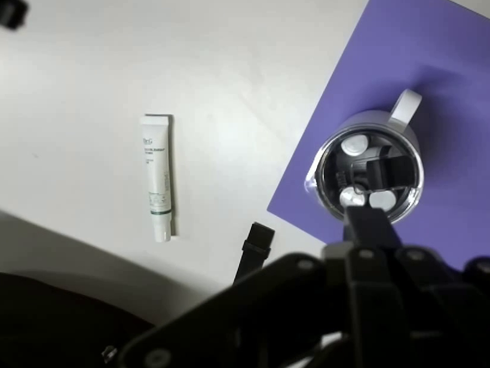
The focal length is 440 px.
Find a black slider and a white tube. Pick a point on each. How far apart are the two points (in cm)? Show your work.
Black slider: pixel (391, 173), depth ≈ 34.3 cm
White tube: pixel (159, 173), depth ≈ 48.5 cm
Gap in the image plane ≈ 22.3 cm
Depth gap = 48.5 − 34.3 = 14.2 cm
Straight-line distance = √(gap in the image plane² + depth gap²) = √(22.3² + 14.2²) = 26.4 cm
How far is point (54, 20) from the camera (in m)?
0.484
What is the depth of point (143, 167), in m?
0.506
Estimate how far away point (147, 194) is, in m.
0.515
